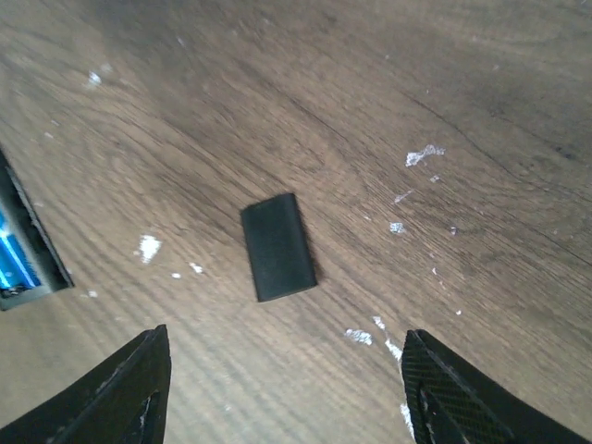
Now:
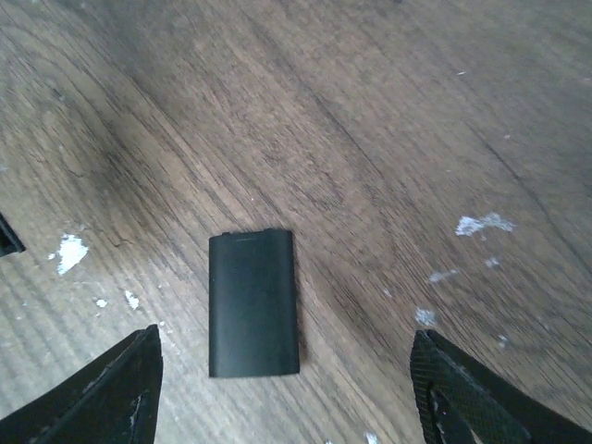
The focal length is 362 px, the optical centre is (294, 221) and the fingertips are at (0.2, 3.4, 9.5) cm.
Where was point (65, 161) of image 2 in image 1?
[132, 187]
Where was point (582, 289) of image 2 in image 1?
[500, 180]
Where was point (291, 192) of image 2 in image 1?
[288, 168]
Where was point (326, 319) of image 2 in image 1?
[330, 246]
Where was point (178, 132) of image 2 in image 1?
[204, 148]
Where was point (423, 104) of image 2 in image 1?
[365, 85]
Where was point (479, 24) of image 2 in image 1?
[393, 20]
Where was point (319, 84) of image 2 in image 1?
[292, 90]
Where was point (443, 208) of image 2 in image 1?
[393, 151]
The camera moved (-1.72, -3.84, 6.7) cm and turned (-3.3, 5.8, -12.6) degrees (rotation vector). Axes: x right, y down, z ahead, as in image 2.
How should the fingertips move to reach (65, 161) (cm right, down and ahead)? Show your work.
In image 1: (132, 187)
Lens distortion: small
With the camera's turn undone = (132, 187) rotated by (3.3, -5.8, 12.6) degrees = (99, 123)
Disparity in y = 123 - 161 = -38 px
Pixels from centre = 123 - 221 = -98 px
Depth = (focal length · move down - pixels from centre · move ahead) / disparity = (362 · (-3.84) - (-98) · 6.7) / (-38) = (-1390.08 - (-656.6)) / (-38) = -733.48 / (-38) = 19.3 cm
Right of the camera ≈ -12.4 cm
Down from the camera ≈ -3.3 cm
From the fingertips = (right, down, depth) - fingertips = (-12.4, -3.3, 19.3) - (0.2, 3.4, 9.5) = (-12.6, -6.7, 9.8) cm
Would the fingertips close on that exact spot? no
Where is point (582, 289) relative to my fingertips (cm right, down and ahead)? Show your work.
In image 1: (500, 180)
Lens distortion: small
With the camera's turn undone = (500, 180) rotated by (3.3, -5.8, 12.6) degrees = (461, 202)
Disparity in x = 461 - 582 = -121 px
Pixels from centre = 461 - 294 = 167 px
Depth = (focal length · move right - pixels from centre · move ahead) / disparity = (362 · (-1.72) - 167 · 6.7) / (-121) = (-622.64 - 1118.9) / (-121) = -1741.54 / (-121) = 14.4 cm
Right of the camera = (x - centre x) · depth / focal length = (582 - 294) · 14.4 / 362 = 11.5 cm
Down from the camera = (y - centre y) · depth / focal length = (289 - 221) · 14.4 / 362 = 2.7 cm
From the fingertips = (right, down, depth) - fingertips = (11.5, 2.7, 14.4) - (0.2, 3.4, 9.5) = (11.3, -0.7, 4.9) cm
Would the fingertips close on that exact spot? no
